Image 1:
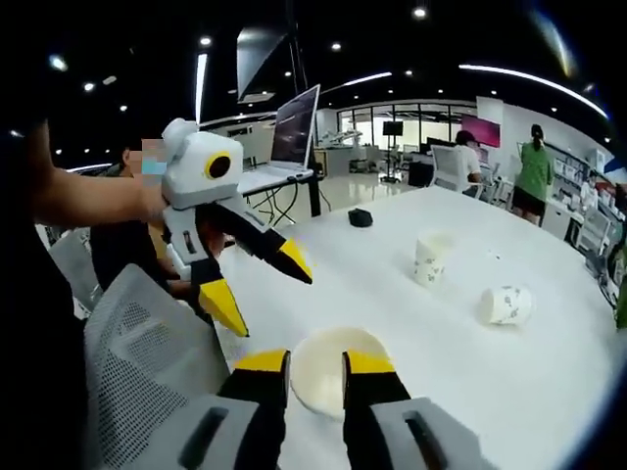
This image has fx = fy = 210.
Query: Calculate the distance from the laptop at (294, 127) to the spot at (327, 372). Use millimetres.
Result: Straight line: 617 millimeters.
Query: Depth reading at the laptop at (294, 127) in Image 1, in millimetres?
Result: Approximately 535 millimeters.
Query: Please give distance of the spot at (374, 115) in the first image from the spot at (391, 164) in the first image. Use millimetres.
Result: Around 1765 millimeters.
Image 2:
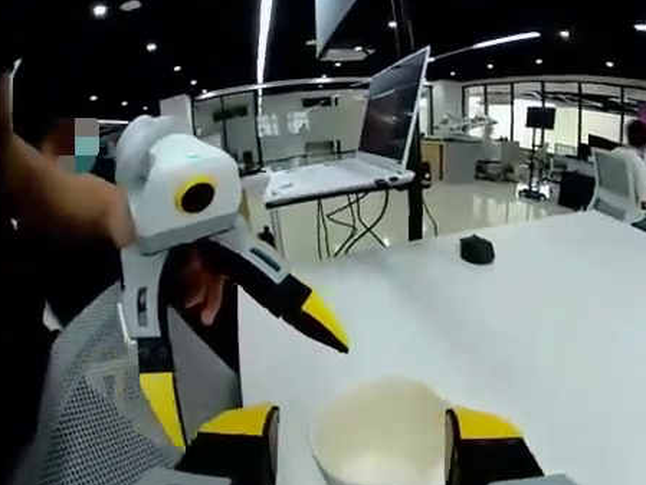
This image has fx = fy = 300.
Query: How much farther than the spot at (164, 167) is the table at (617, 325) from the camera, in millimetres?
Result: It's 117 millimeters farther away.
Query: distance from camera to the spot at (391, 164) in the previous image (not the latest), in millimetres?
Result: Roughly 4601 millimeters.
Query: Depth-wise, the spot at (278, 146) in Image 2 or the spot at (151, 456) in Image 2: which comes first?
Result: I'd say the spot at (151, 456) in Image 2.
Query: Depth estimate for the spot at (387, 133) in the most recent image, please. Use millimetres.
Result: It's roughly 588 millimeters from the lens.
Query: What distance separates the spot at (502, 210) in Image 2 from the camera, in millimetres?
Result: About 3233 millimeters from the camera.
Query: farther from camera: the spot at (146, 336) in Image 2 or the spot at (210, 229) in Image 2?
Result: The spot at (210, 229) in Image 2, I'd say.
